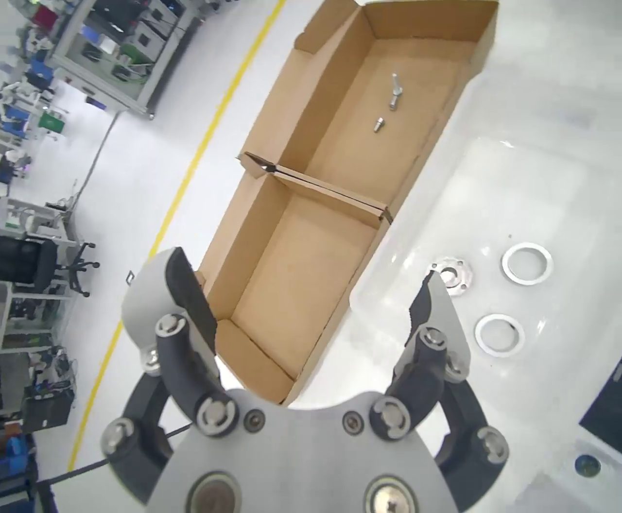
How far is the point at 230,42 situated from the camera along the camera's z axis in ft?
6.34

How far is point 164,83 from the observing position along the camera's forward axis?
2408 mm

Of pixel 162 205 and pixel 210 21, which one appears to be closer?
pixel 162 205

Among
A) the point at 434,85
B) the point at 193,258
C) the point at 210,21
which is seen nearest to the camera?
the point at 434,85

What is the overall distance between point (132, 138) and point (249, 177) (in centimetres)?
292.2

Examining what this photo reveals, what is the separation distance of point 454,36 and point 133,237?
8.658 feet

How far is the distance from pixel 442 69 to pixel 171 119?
8.569ft

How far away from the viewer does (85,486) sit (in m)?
0.45

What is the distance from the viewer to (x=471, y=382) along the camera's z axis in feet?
0.89

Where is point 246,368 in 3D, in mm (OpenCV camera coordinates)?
(-93, 177, 376)

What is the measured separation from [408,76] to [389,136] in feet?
0.36

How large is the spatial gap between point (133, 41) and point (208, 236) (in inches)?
85.22

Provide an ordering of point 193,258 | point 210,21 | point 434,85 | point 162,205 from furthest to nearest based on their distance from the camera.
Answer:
point 210,21
point 162,205
point 193,258
point 434,85

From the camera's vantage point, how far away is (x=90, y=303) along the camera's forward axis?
8.092 ft

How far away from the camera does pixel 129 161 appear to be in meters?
2.50

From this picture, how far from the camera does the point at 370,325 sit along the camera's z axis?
34.0 cm

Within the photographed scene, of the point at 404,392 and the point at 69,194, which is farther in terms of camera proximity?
the point at 69,194

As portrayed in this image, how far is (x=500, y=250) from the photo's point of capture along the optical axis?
10.86 inches

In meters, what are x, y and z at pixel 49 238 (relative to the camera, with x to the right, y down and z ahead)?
(-2.703, -0.230, 2.292)

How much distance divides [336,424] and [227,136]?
202.0cm

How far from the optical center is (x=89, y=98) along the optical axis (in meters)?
3.03

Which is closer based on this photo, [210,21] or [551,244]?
[551,244]

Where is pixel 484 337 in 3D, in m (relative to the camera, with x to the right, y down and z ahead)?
(0.215, 0.091, 0.266)
